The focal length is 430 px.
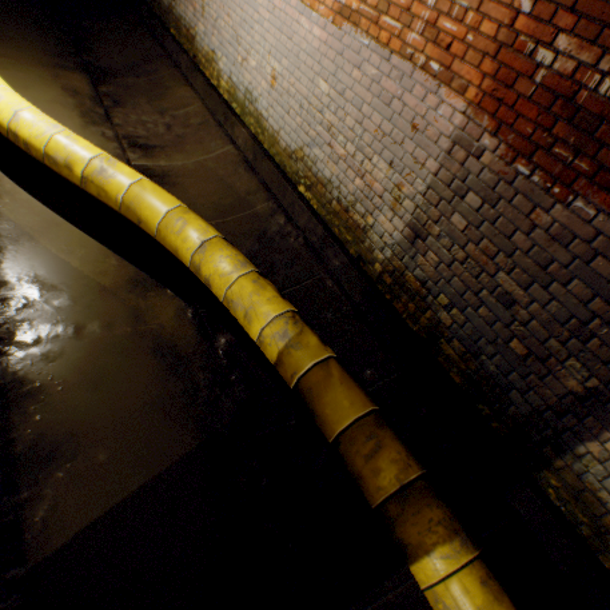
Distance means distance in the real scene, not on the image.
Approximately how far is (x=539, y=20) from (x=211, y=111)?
15.4 feet

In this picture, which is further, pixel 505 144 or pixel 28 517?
pixel 505 144

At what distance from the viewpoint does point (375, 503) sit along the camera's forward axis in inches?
106

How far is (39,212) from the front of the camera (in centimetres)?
410

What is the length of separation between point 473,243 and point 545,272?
0.55 metres

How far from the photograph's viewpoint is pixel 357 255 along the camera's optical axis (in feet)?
13.8

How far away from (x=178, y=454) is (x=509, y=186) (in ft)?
9.52

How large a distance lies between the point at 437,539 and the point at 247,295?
2038 millimetres

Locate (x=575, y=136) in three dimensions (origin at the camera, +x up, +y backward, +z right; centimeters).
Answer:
(98, -255, 157)

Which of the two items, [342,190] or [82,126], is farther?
[82,126]

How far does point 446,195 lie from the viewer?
3321mm

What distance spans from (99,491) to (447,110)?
3.55m

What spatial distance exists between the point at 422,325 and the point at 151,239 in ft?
9.38

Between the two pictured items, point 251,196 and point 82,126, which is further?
point 82,126

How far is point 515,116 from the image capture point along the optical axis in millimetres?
2817

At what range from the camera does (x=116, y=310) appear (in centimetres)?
362

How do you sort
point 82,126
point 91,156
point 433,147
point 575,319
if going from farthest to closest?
point 82,126, point 91,156, point 433,147, point 575,319

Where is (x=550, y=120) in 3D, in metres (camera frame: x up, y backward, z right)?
(1.12, -2.65, 1.48)

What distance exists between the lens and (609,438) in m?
2.63

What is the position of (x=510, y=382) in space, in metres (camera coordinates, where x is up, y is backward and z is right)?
(-0.54, -3.09, 1.44)

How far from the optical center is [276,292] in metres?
3.43

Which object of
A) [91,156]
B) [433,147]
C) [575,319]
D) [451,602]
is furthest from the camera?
[91,156]

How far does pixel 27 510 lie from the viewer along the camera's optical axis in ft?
7.85
